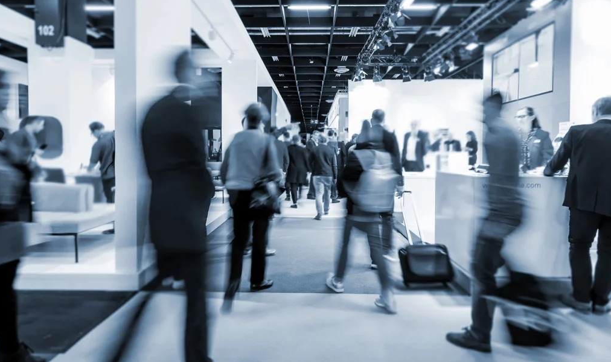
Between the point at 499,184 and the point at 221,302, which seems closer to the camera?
the point at 499,184

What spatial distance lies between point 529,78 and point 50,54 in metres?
9.81

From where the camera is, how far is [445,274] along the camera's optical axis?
3306 millimetres

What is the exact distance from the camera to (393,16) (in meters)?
7.45

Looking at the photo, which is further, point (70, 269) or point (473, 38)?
point (473, 38)

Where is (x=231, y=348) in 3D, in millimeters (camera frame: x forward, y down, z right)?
(2389, 989, -436)

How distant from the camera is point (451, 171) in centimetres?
400

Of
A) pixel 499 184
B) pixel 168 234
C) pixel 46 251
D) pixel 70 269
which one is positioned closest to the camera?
pixel 168 234

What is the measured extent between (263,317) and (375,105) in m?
9.39

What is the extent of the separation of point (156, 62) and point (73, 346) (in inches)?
97.1

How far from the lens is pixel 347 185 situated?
2998 millimetres

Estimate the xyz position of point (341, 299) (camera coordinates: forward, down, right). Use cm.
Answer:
(324, 95, 29)

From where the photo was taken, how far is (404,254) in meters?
3.24

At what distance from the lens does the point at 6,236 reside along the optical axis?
195 cm

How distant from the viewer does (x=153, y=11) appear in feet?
12.0

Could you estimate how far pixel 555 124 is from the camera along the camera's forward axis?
22.9ft

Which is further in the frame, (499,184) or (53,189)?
(53,189)

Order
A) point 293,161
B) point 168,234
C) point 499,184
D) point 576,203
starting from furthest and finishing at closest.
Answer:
point 293,161 > point 576,203 > point 499,184 > point 168,234

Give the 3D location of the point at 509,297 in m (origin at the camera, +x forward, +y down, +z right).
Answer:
(2.75, 0.80, 1.39)

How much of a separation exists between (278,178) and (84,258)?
8.63ft

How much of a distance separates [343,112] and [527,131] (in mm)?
11911

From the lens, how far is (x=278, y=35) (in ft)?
33.6

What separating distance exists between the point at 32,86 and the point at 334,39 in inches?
270
